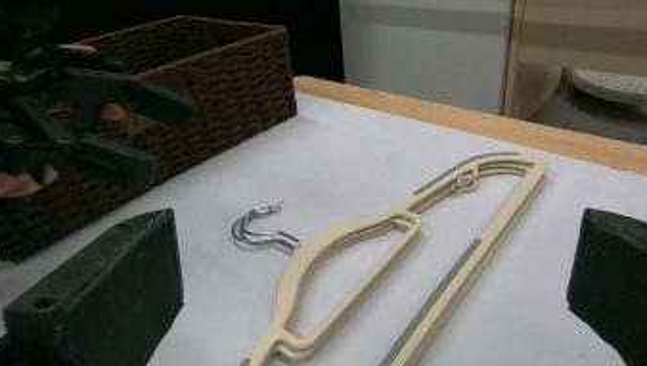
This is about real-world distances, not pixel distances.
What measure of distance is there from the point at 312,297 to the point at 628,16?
1.340 meters

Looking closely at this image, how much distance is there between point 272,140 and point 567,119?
1.552m

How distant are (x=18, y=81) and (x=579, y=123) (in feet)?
5.976

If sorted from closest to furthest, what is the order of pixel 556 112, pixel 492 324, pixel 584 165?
1. pixel 492 324
2. pixel 584 165
3. pixel 556 112

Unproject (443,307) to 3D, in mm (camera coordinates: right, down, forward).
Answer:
(80, 84, 274)

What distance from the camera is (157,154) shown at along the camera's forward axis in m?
0.464

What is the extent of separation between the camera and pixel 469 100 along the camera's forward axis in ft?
5.169

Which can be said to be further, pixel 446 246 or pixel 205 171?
pixel 205 171

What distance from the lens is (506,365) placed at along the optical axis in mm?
241

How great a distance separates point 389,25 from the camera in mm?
1643

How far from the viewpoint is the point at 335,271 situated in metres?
0.329

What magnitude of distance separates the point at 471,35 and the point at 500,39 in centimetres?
10.1

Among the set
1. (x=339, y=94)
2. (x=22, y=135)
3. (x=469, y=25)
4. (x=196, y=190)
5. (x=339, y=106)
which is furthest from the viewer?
(x=469, y=25)

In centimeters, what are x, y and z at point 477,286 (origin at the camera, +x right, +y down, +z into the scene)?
(11.1, 7.5, 29.4)

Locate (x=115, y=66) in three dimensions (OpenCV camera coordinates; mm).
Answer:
(-149, -84, 306)

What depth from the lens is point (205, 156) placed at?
508mm

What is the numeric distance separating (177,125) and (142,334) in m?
0.267

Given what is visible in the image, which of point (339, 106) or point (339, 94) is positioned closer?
point (339, 106)

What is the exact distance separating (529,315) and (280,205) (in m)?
0.239

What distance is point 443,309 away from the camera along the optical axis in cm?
27.3

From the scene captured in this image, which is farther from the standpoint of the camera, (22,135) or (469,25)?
(469,25)

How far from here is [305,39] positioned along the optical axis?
1683mm

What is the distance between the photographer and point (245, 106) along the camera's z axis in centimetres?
52.6
